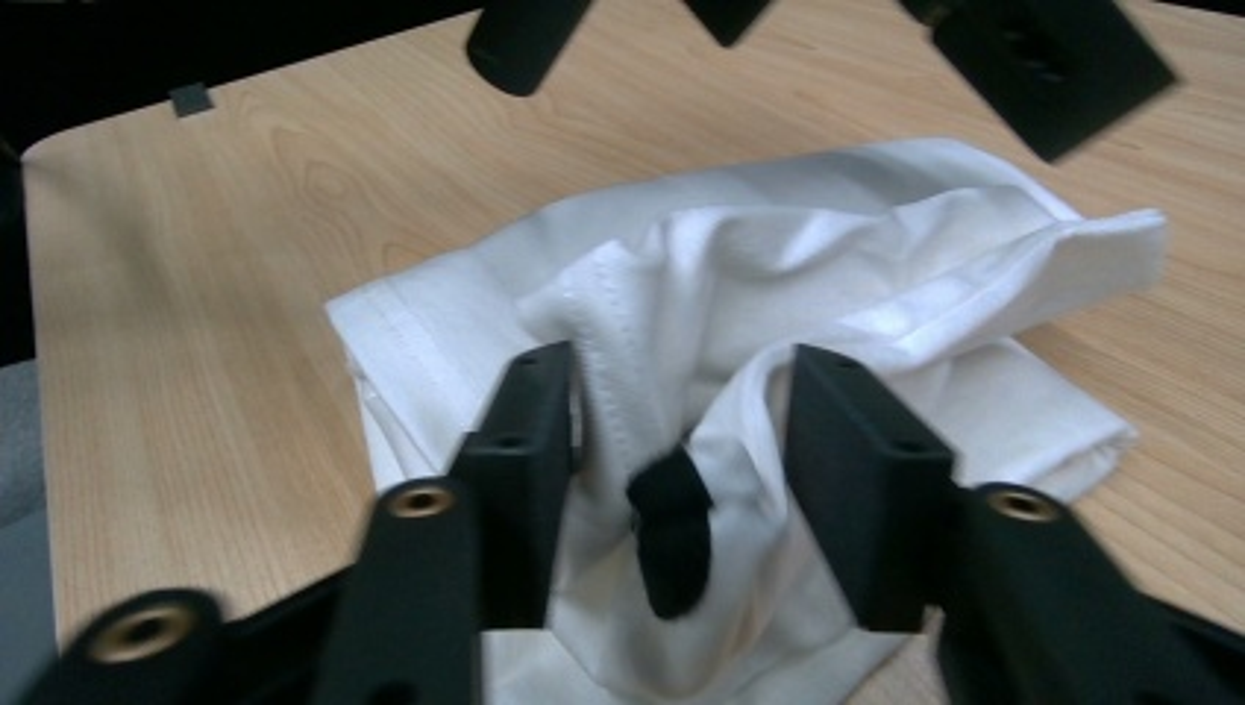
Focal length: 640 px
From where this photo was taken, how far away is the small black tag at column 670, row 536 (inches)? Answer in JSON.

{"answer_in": 3.7}

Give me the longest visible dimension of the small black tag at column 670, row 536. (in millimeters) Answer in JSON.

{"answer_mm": 23}

